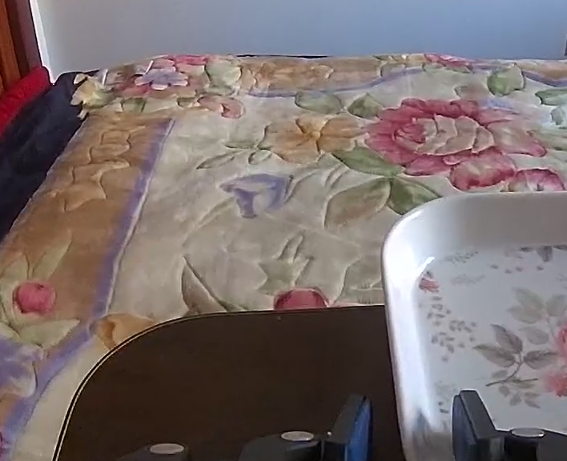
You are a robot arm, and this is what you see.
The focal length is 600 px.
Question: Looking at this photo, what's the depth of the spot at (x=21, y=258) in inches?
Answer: roughly 24.4 inches

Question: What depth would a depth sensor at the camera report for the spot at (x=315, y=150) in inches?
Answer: roughly 33.2 inches

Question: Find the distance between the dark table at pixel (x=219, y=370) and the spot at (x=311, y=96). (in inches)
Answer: roughly 33.8 inches

